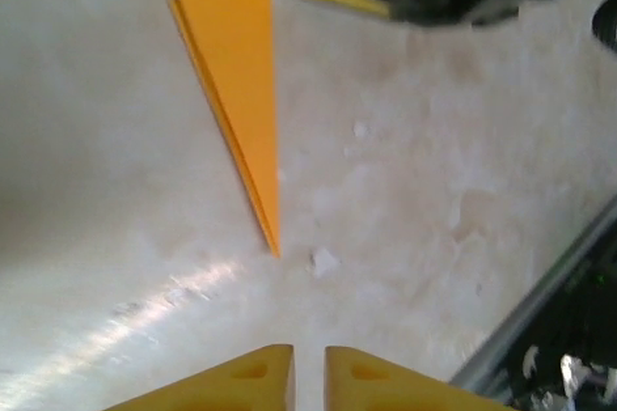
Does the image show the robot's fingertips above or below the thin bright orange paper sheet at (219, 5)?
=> Below
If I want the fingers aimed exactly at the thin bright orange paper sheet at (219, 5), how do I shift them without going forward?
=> 3.0 cm left, 5.0 cm up
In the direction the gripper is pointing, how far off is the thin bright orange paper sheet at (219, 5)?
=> Roughly 10.9 cm
